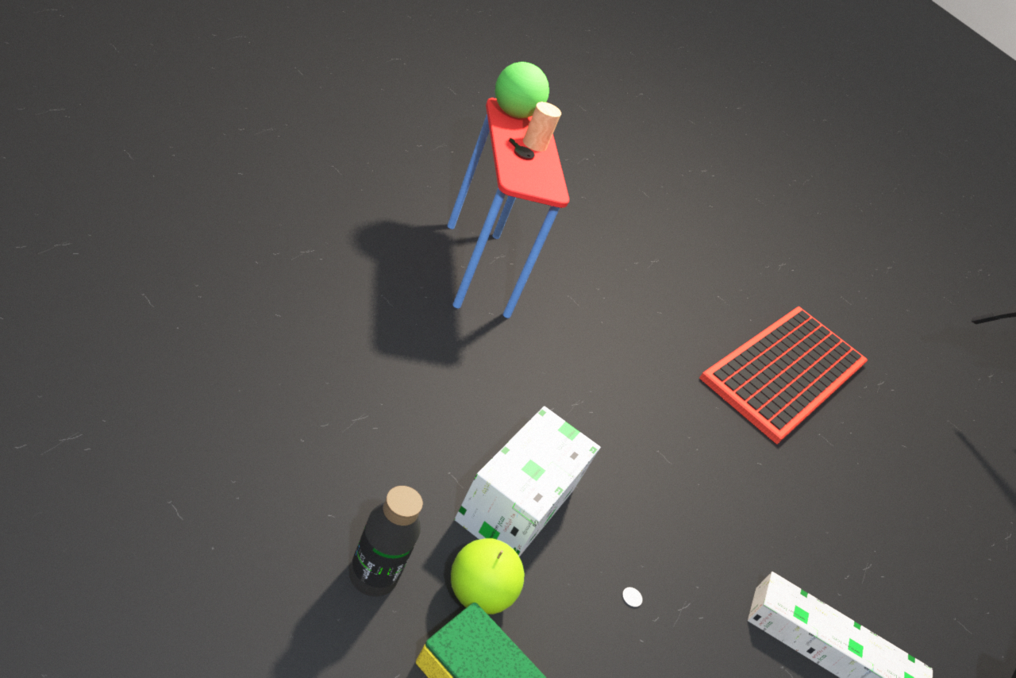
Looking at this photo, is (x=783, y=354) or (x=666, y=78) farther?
(x=666, y=78)

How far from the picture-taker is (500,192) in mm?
965

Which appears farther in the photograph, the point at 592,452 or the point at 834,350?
the point at 834,350

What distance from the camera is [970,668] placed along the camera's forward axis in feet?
3.042

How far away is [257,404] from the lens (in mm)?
864

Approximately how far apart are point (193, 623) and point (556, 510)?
14.43 inches

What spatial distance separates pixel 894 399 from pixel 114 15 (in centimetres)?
130.9

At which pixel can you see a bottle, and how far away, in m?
(386, 542), 0.703 m

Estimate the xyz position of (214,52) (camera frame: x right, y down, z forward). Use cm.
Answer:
(-45.6, -44.6, 133.1)

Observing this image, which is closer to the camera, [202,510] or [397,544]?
[397,544]

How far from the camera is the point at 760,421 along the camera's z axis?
109.7 cm

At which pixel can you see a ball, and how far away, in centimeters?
(521,89), 102.7 centimeters

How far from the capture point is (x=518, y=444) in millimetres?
837

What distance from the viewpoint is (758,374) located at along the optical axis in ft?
3.811

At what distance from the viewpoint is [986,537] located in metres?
1.098

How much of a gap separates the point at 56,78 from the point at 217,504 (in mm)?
712

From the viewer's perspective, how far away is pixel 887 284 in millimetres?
1523

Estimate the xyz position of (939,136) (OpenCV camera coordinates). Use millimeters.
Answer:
(1129, -531, 2240)

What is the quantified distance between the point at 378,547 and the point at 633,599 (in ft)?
0.915
